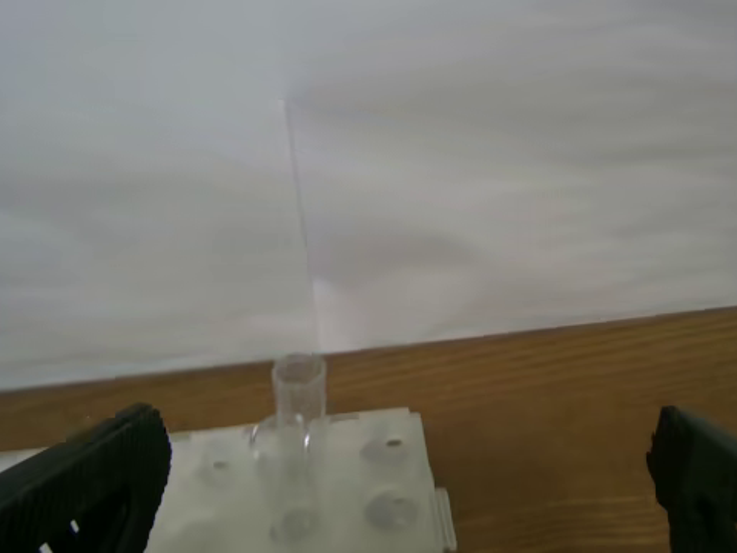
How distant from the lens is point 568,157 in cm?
30.9

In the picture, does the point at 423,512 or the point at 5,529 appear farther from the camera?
the point at 423,512

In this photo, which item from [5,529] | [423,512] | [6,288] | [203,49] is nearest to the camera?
[5,529]

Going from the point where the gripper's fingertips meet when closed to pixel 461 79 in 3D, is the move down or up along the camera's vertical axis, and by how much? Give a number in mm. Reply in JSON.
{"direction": "up", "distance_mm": 143}

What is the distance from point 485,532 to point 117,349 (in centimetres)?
27.4

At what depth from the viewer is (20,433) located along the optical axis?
0.337 m

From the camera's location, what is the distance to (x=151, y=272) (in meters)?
0.334

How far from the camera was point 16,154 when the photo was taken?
28.9 centimetres

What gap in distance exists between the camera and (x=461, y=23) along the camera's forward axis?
0.266 m

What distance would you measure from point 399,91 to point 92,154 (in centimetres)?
17.4

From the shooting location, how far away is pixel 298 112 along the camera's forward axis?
0.286 m

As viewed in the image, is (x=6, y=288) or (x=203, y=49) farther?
(x=6, y=288)

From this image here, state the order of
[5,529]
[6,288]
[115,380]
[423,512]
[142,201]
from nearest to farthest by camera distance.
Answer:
[5,529]
[423,512]
[142,201]
[6,288]
[115,380]

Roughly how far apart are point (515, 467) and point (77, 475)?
0.248m

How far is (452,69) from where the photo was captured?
0.278 m

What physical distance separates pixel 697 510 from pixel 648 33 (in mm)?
282

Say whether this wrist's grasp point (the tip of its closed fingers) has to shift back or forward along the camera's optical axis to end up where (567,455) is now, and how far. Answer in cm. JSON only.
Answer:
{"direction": "forward", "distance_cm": 18.1}

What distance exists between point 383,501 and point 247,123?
21.2cm

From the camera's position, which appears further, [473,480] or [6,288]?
[6,288]

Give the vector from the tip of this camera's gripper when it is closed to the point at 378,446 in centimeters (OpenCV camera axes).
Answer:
(-0.4, 3.2, 8.8)

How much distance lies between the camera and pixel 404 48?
0.271m

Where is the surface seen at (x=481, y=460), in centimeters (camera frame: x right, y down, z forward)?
(6.5, 10.6, 28.5)

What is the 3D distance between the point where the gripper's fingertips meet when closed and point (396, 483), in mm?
88

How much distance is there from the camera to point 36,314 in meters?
0.345

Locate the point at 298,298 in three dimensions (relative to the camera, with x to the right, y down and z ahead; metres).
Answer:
(-0.047, 0.015, 0.352)

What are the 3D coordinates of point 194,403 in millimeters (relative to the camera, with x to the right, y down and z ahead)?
(-116, 85, 345)

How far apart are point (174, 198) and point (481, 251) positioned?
19.7 cm
